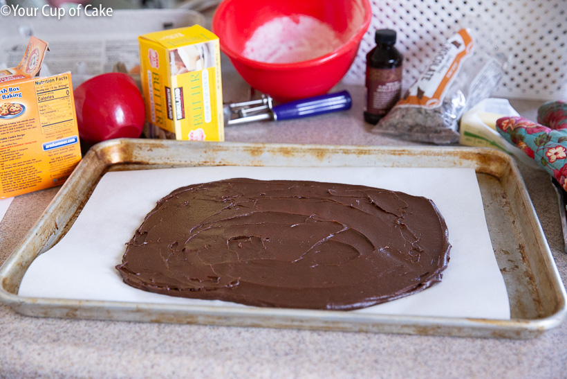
**Depth estimate for the clear plastic bag, please.**
That's 88.1 cm.

**Depth estimate for the blue handle utensil, please.**
That's 93.2 cm.

**Depth estimate for the dark glass bottle at column 382, row 76, please.**
That's 88.8 cm.

**Width of the dark glass bottle at column 382, row 76 please.**
It's about 4.0 cm across.

**Determine the length of the dark glass bottle at column 382, row 76.**
Approximately 10.8 cm.

